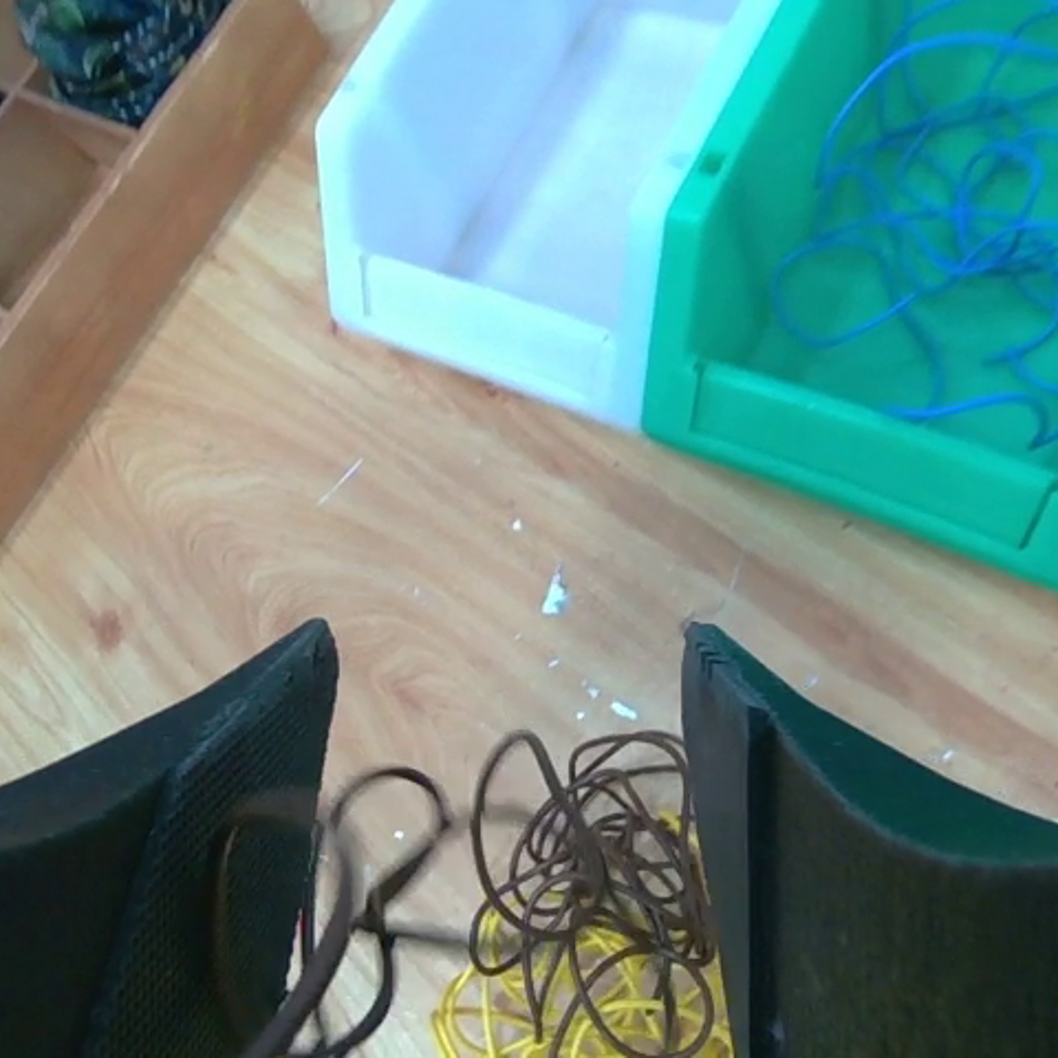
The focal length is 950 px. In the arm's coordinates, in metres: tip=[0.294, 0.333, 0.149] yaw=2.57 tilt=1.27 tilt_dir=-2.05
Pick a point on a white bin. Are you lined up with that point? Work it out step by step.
White bin: at (521, 111)
Where the gripper would land, going straight down: (673, 764)
Error right in the picture ≈ -0.042 m
Error up in the picture ≈ 0.238 m
Picture right, in the arm's axes = (cos(yaw), sin(yaw)) = (cos(2.57), sin(2.57)) = (-0.841, 0.541)
Picture up, in the arm's axes = (-sin(yaw), cos(yaw)) = (-0.541, -0.841)
Move = error right * picture right + error up * picture up = -0.042 * (-0.841, 0.541) + 0.238 * (-0.541, -0.841) = (-0.093, -0.223) m
Goal = tip + move = (0.294, 0.333) + (-0.093, -0.223) = (0.201, 0.110) m
Length of the move = sqrt((-0.093)^2 + (-0.223)^2) = 0.242 m
Lined up (within 0.02 m)? 0.242 >= 0.02, so no
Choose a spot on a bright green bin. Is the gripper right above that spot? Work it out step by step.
Bright green bin: at (754, 402)
Where the gripper would land, going straight down: (673, 764)
Error right in the picture ≈ 0.035 m
Error up in the picture ≈ 0.086 m
Picture right, in the arm's axes = (cos(yaw), sin(yaw)) = (cos(2.57), sin(2.57)) = (-0.841, 0.541)
Picture up, in the arm's axes = (-sin(yaw), cos(yaw)) = (-0.541, -0.841)
Move = error right * picture right + error up * picture up = 0.035 * (-0.841, 0.541) + 0.086 * (-0.541, -0.841) = (-0.076, -0.053) m
Goal = tip + move = (0.294, 0.333) + (-0.076, -0.053) = (0.218, 0.280) m
Length of the move = sqrt((-0.076)^2 + (-0.053)^2) = 0.093 m
Lined up (within 0.02 m)? 0.093 >= 0.02, so no
